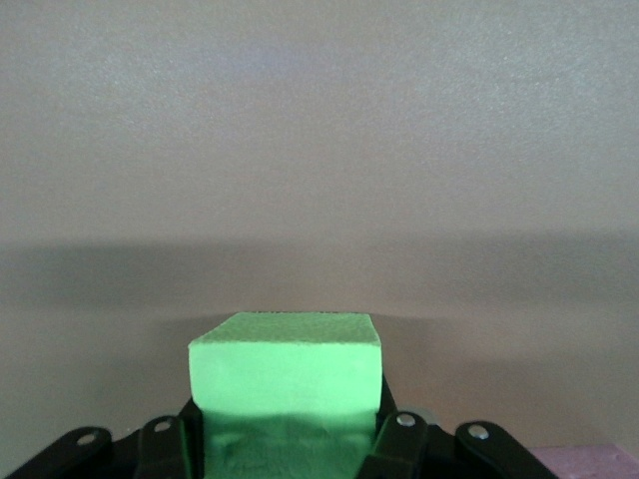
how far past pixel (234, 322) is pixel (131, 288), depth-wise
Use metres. 0.036 m more distance.
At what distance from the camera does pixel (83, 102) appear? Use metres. Estimated at 0.174 m.
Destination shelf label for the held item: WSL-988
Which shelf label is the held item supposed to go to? The held item should go to the shelf labelled WSL-988.
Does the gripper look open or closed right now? Closed around an object
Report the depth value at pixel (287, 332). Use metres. It's roughly 0.129 m from the lens.
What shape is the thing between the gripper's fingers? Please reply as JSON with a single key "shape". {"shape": "block"}
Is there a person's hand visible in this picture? No, there is no hand in view.
